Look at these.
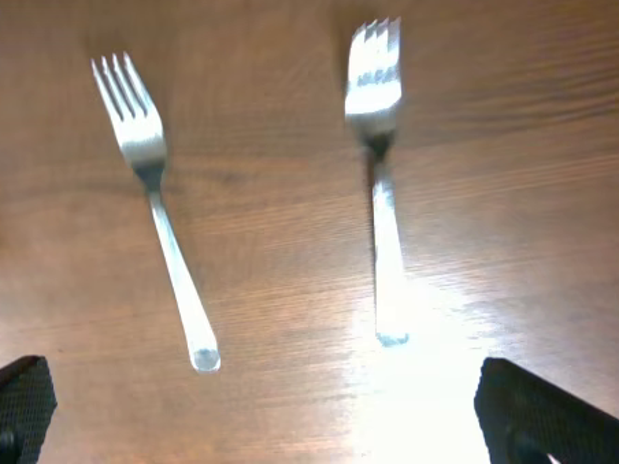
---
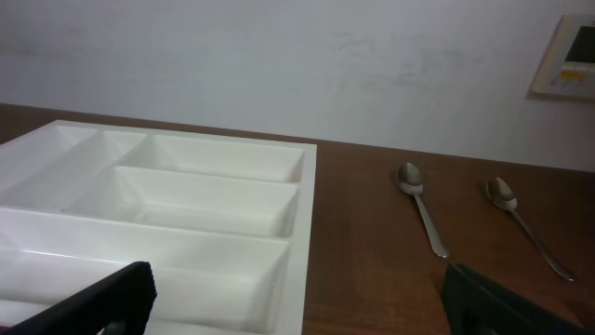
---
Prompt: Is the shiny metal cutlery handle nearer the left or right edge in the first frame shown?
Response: Left

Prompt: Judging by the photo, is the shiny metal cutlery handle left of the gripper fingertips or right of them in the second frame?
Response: Right

